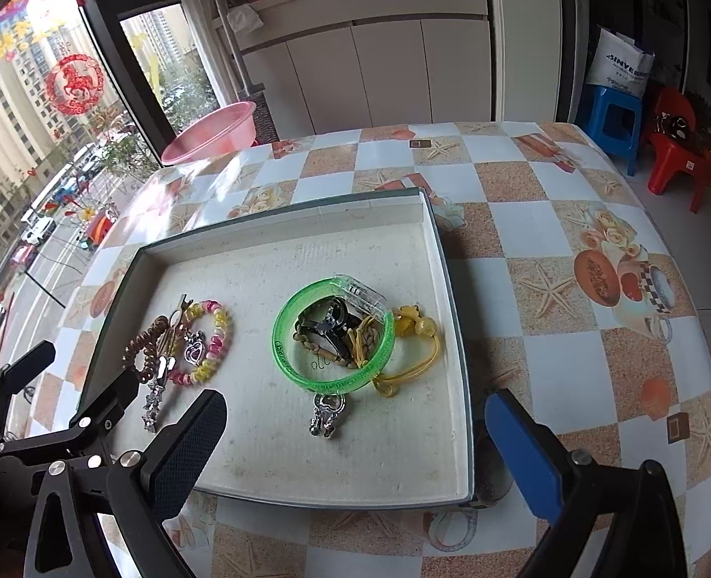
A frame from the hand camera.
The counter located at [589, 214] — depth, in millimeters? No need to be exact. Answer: Around 217 mm.
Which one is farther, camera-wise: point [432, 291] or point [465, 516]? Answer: Point [432, 291].
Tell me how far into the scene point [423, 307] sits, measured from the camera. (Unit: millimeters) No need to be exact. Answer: Around 200 mm.
